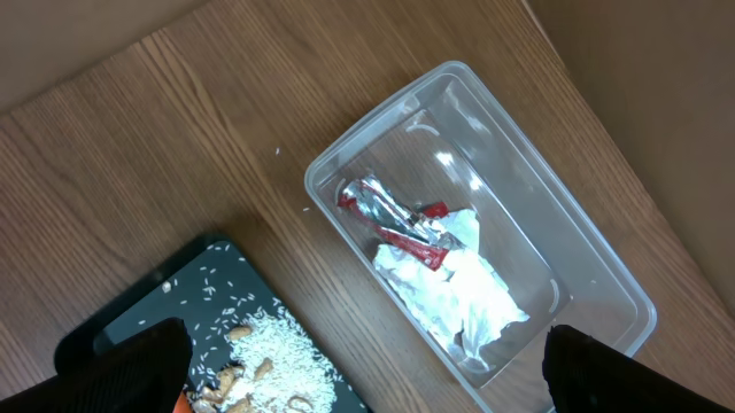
> Right or left: which way to slide the gripper toward the red wrapper seen at (396,224)?
Right.
> How far across, left or right, is the white napkin seen at (459,293) from the jaws? I need it in meters. No need to be exact.
0.10 metres right.
> How much farther forward along the gripper's pointing direction is the red wrapper seen at (396,224) than the fingertips? I need it in meters. No need to be exact.
~0.25 metres.
